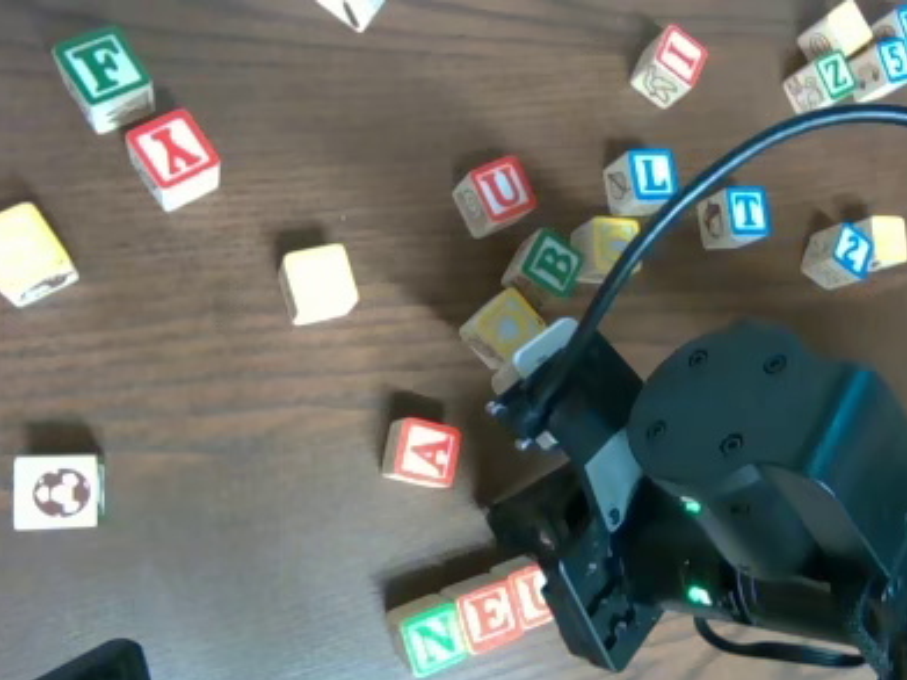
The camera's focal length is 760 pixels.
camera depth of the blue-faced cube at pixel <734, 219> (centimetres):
45.9
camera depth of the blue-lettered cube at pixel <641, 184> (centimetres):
43.6
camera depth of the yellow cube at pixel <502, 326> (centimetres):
39.8
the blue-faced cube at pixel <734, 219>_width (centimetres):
4.5
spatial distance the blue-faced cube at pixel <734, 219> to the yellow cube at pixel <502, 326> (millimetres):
170
